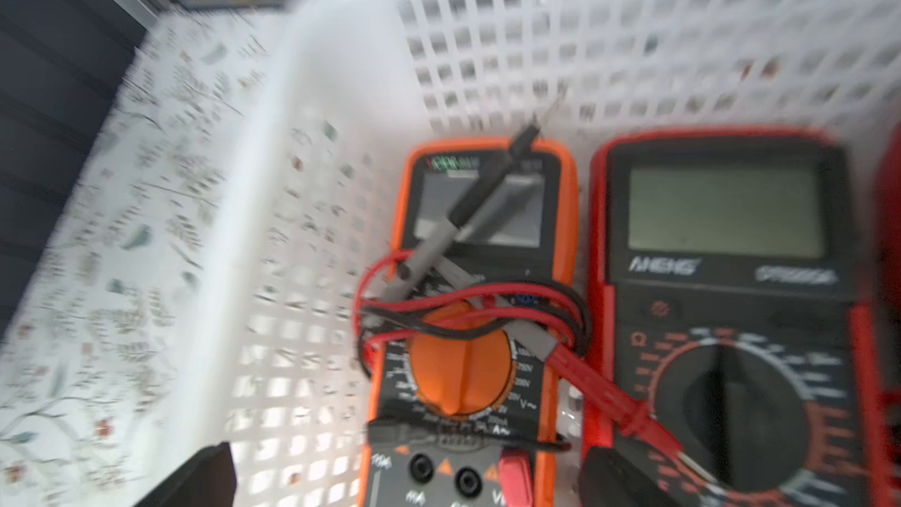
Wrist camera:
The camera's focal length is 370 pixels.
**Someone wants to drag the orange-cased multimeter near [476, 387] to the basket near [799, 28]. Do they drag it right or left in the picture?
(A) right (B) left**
A

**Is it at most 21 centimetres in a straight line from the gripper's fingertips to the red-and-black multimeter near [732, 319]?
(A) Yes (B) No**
A

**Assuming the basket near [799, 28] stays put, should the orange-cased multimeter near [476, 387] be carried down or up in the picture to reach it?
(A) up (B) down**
A

